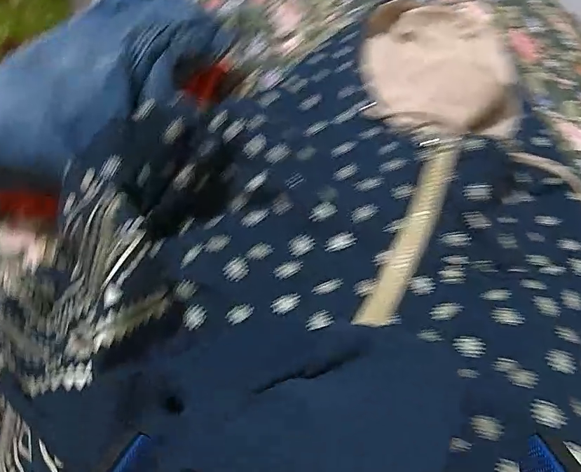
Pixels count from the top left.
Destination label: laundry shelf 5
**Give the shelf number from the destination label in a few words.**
Laundry shelf 5

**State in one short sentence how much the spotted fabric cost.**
I can't tell what the spotted fabric cost from a photo.

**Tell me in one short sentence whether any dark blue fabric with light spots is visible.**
Yes, there is dark blue fabric with light spots.

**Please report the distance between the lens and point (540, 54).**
425 mm

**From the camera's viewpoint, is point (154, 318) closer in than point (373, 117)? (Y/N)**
Y

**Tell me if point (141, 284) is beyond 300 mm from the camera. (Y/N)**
N

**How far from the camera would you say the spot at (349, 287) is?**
225 mm

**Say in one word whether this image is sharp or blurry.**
Blurry

